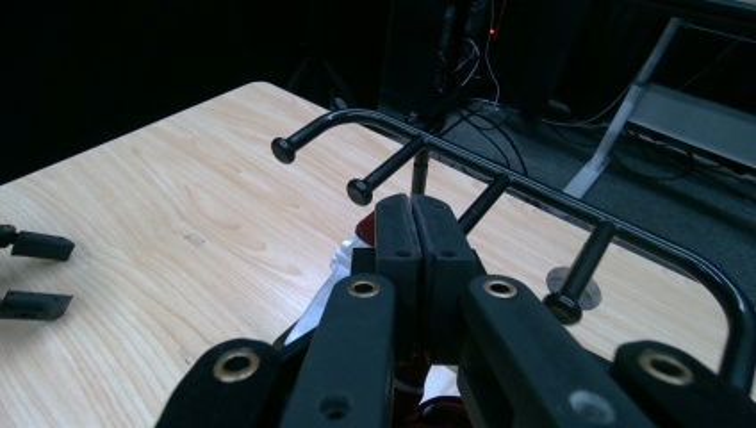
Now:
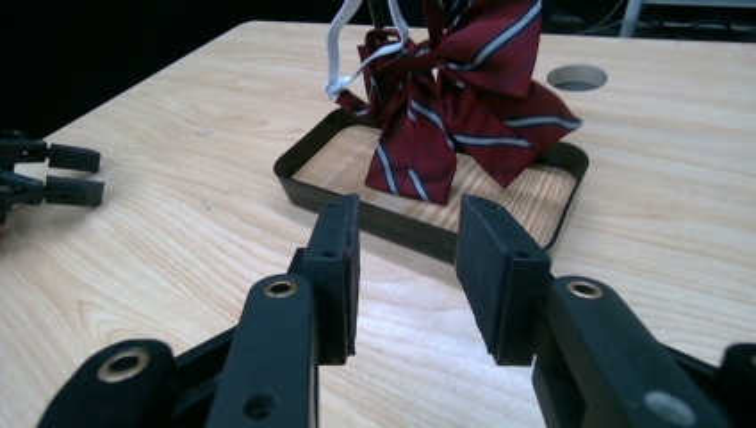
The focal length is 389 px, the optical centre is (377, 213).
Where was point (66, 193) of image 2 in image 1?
[27, 312]
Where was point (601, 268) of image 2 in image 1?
out of view
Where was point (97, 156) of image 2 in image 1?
[70, 246]
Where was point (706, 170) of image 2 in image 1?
out of view
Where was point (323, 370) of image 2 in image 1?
out of view
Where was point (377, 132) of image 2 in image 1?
hidden
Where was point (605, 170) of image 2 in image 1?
out of view
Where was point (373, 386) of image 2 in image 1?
out of view
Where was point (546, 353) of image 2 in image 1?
on the gripper
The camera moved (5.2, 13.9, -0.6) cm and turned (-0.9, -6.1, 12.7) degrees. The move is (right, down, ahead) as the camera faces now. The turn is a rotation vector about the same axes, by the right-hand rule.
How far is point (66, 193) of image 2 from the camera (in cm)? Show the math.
Match in image 1: (27, 312)
Lens distortion: small
Corrected for the turn = (27, 312) rotated by (0.9, 6.1, -12.7) degrees = (123, 362)
Shift in y = 362 - 193 = 169 px
Pixels from centre = 362 - 213 = 149 px
Depth = (focal length * move down - pixels from centre * move ahead) / shift = (389 * 13.9 - 149 * (-0.6)) / 169 = (5407.1 - (-89.4)) / 169 = 5496.5 / 169 = 32.5 cm
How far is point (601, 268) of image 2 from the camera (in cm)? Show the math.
Match in image 1: out of view, so can't triangulate
Estimated depth: about 21.1 cm
